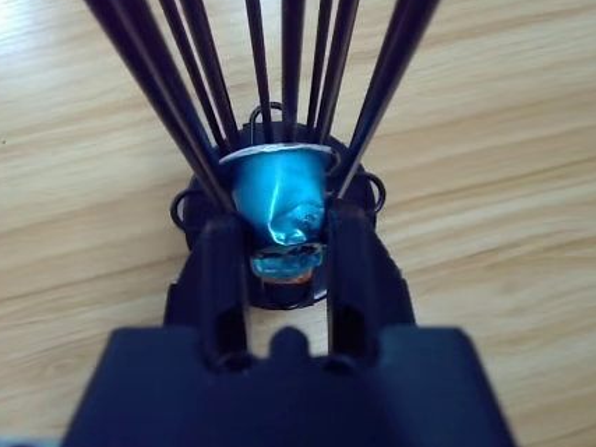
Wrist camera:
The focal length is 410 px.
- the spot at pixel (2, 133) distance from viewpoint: 247 millimetres
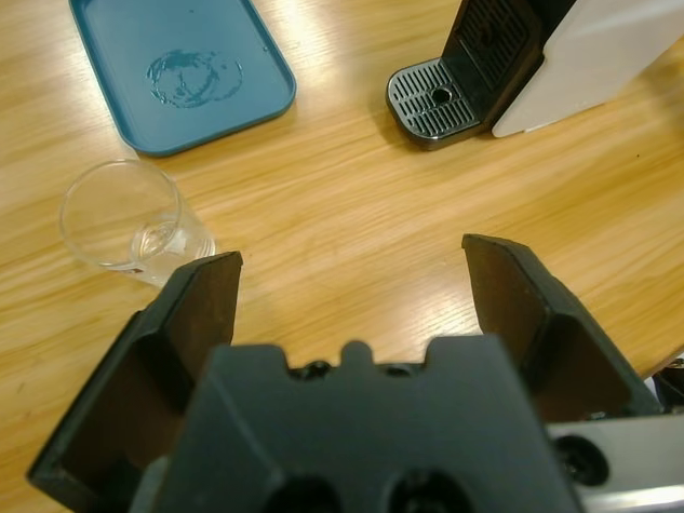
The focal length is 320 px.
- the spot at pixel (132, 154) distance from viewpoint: 302 millimetres
